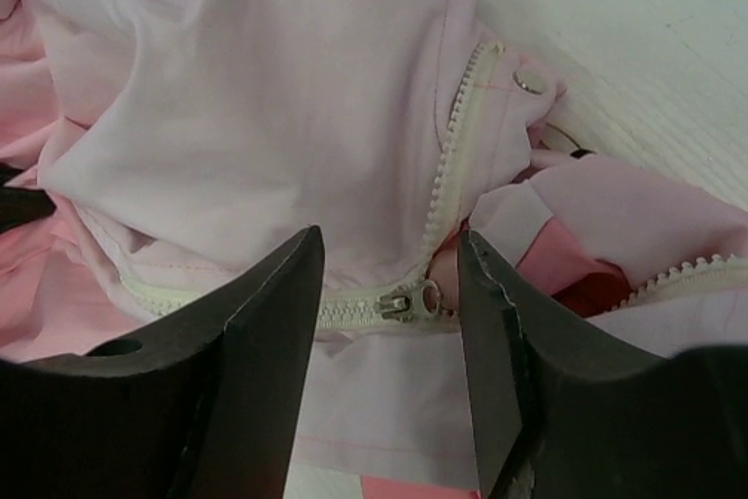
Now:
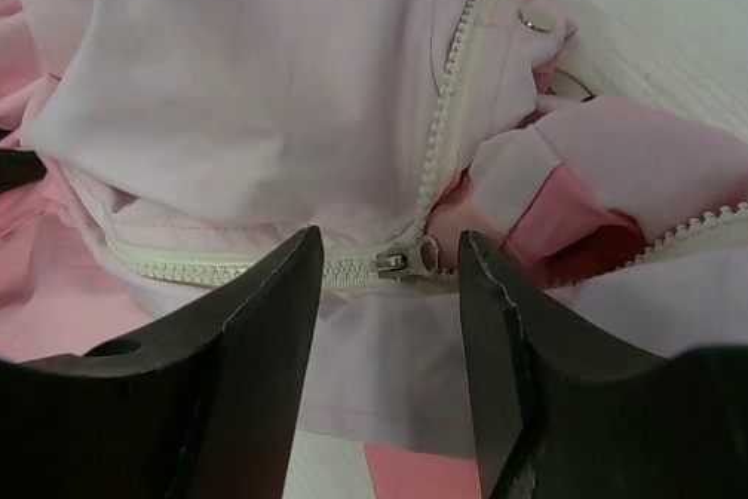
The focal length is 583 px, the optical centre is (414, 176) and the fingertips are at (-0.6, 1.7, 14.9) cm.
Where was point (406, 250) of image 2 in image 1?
[409, 293]
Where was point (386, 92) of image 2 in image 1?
[393, 146]
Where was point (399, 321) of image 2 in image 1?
[401, 359]
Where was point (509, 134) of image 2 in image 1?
[506, 188]
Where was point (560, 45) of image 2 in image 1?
[551, 104]
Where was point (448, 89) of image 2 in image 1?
[451, 146]
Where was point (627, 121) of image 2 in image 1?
[612, 177]
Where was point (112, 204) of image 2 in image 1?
[129, 245]
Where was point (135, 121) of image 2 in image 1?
[159, 168]
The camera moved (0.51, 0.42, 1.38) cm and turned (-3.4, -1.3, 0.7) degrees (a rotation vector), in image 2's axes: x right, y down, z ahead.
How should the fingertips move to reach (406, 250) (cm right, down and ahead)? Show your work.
In image 1: (409, 293)
Lens distortion: small
Without the rotation = (409, 293) rotated by (3.4, 1.3, -0.7) degrees = (423, 257)
Shift in x = 423 - 406 = 17 px
Pixels from centre = 423 - 414 = 9 px
Depth = (focal length * move right - pixels from centre * move ahead) / shift = (583 * 0.51 - 9 * 1.38) / 17 = (297.33 - 12.42) / 17 = 284.91 / 17 = 16.8 cm
Right of the camera = (x - centre x) * depth / focal length = (406 - 414) * 16.8 / 583 = -0.2 cm
Down from the camera = (y - centre y) * depth / focal length = (250 - 176) * 16.8 / 583 = 2.1 cm
From the fingertips = (right, down, depth) - fingertips = (-0.2, 2.1, 16.8) - (-0.6, 1.7, 14.9) = (0.4, 0.4, 1.9) cm
Between the fingers? maybe
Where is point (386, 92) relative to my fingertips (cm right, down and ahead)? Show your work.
In image 1: (393, 146)
Lens distortion: small
Without the rotation = (393, 146) rotated by (3.4, 1.3, -0.7) degrees = (406, 111)
Shift in x = 406 - 386 = 20 px
Pixels from centre = 406 - 414 = -8 px
Depth = (focal length * move right - pixels from centre * move ahead) / shift = (583 * 0.51 - (-8) * 1.38) / 20 = (297.33 - (-11.04)) / 20 = 308.37 / 20 = 15.4 cm
Right of the camera = (x - centre x) * depth / focal length = (386 - 414) * 15.4 / 583 = -0.7 cm
Down from the camera = (y - centre y) * depth / focal length = (92 - 176) * 15.4 / 583 = -2.2 cm
From the fingertips = (right, down, depth) - fingertips = (-0.7, -2.2, 15.4) - (-0.6, 1.7, 14.9) = (-0.1, -3.9, 0.5) cm
Between the fingers? no
